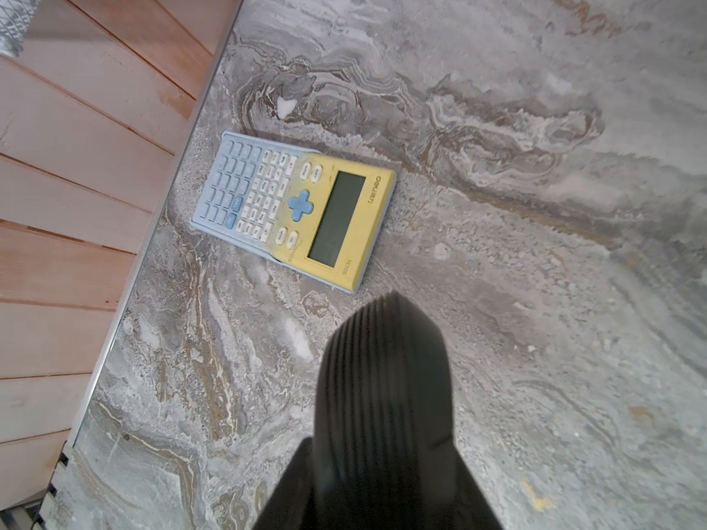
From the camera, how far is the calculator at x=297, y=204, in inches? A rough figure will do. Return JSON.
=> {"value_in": 9}
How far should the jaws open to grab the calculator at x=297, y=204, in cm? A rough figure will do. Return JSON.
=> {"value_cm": 8}
